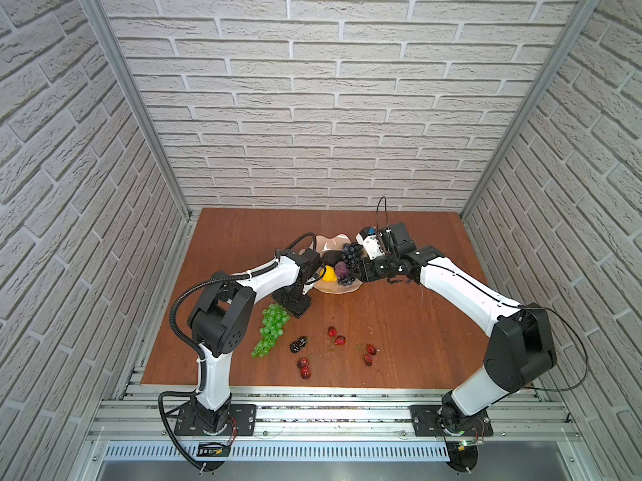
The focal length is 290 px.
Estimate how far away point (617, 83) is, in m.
0.65
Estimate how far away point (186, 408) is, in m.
0.76
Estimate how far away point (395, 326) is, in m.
0.93
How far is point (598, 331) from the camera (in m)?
0.69
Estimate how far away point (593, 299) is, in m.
0.70
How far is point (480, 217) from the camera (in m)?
1.19
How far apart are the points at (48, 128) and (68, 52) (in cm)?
20.2
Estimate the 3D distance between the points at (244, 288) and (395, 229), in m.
0.37
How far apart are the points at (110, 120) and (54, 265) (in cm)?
42.3
